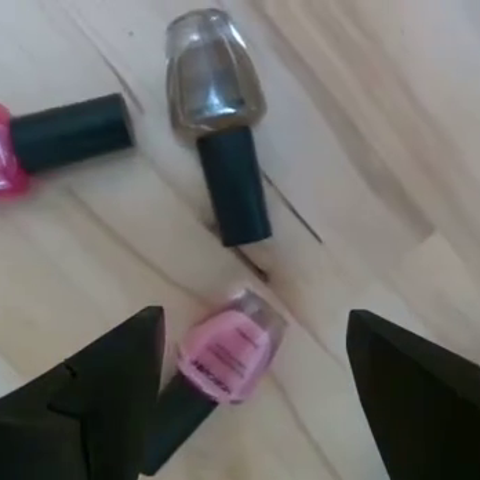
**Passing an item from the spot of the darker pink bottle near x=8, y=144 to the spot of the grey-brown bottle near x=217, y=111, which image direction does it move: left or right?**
Right

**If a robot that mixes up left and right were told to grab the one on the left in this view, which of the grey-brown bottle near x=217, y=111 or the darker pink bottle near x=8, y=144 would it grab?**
The grey-brown bottle

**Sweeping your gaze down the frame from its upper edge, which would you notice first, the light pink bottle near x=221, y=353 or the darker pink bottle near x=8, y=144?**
The darker pink bottle

